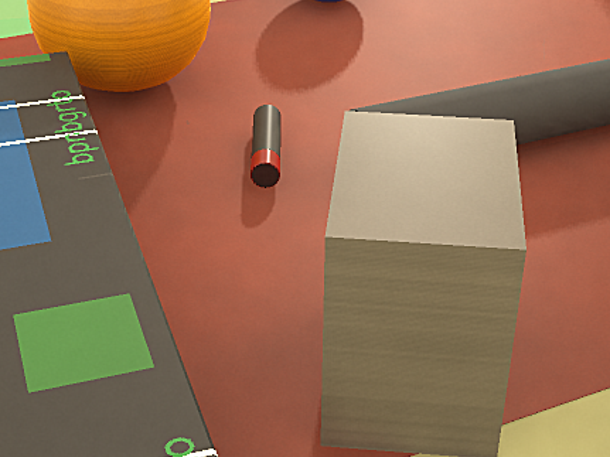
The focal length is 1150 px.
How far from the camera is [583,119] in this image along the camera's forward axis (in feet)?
1.401

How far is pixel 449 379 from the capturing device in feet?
0.928

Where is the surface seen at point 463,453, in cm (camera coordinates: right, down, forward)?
(4.1, 5.8, 29.6)

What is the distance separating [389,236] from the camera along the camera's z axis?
26.3 cm

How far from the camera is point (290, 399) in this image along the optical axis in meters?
0.315

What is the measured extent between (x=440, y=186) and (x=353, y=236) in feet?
0.104

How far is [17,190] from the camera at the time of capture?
34.5cm

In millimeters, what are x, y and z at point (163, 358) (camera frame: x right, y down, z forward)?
(-35, 32, 281)

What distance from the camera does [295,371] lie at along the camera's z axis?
0.324 m

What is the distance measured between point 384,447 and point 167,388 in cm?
6.2

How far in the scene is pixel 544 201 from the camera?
0.400 meters

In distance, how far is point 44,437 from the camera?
0.258m

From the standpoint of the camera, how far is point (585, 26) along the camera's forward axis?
52.5 centimetres

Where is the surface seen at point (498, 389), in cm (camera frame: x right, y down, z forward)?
(4.8, 4.0, 28.3)
